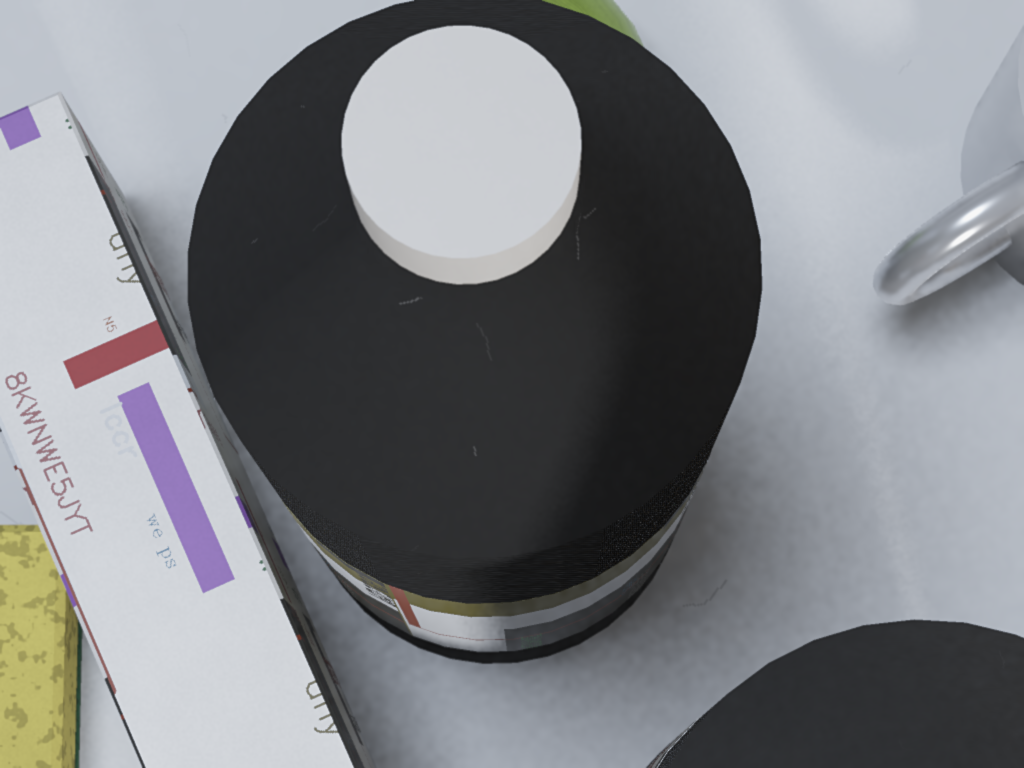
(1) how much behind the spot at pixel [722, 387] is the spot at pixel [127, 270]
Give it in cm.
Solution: Around 15.0 cm.
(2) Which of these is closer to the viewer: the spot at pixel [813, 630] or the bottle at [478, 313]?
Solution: The bottle at [478, 313].
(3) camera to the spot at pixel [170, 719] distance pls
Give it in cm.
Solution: Around 56.0 cm.
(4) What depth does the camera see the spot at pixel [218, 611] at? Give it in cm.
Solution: Around 56.3 cm.
